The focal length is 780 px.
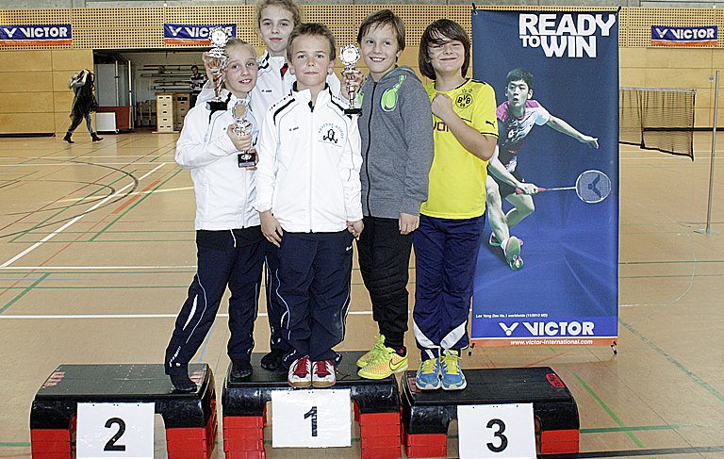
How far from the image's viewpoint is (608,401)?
11.1 ft

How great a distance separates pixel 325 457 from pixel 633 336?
7.05 feet

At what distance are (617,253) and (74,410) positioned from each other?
262cm

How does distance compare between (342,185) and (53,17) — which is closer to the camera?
(342,185)

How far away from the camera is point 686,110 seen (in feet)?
57.3

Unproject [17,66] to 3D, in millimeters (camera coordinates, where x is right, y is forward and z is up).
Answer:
(-9272, 20865, 4389)

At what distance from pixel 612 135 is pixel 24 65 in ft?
66.7

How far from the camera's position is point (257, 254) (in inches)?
120

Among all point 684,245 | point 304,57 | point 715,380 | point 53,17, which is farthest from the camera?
point 53,17

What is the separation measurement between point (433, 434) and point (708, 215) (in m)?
5.40

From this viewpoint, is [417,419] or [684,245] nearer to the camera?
[417,419]

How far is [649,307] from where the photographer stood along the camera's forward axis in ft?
15.8

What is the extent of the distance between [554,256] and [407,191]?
132 centimetres

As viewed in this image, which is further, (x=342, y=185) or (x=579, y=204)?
(x=579, y=204)

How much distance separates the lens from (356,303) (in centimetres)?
502

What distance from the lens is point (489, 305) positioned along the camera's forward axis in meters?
3.90

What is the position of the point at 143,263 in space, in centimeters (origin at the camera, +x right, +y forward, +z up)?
(-173, 614, -27)

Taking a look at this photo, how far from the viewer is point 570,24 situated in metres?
3.72

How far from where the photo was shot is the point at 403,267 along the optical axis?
3062 mm

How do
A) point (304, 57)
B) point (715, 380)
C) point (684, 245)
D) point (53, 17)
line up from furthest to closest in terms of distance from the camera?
point (53, 17) > point (684, 245) > point (715, 380) > point (304, 57)

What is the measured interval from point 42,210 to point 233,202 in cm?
647

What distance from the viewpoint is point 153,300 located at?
5.08 m

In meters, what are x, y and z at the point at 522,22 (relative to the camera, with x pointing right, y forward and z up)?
(0.77, 3.70, 0.99)
